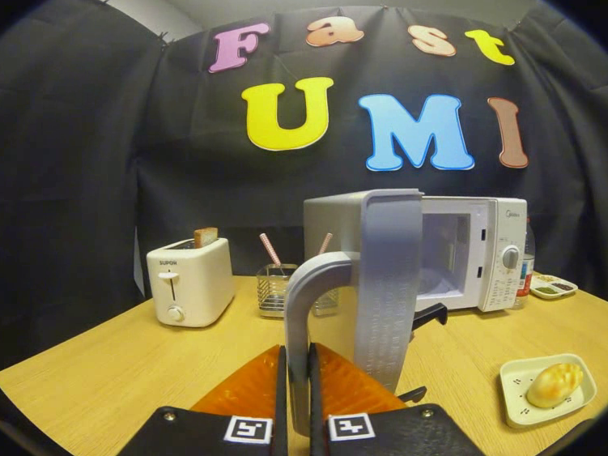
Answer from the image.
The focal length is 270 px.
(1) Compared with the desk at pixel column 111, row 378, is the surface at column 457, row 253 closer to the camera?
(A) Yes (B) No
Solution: B
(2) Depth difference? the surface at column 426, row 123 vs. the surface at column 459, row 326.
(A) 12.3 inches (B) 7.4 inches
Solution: A
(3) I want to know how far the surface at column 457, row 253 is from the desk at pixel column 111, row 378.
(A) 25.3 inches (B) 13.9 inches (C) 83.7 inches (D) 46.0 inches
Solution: A
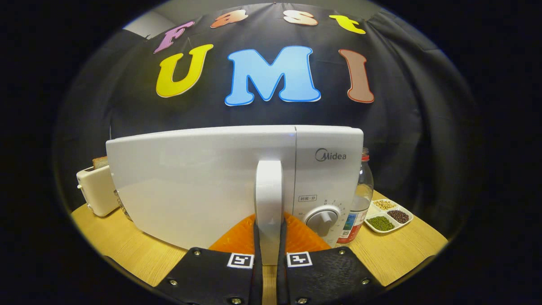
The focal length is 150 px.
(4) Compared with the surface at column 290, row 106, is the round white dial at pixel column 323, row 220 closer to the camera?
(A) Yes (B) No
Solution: A
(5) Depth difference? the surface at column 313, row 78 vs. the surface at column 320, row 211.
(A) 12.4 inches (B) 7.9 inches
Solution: A
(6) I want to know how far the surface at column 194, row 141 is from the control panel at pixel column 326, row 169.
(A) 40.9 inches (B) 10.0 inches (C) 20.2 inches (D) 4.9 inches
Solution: D
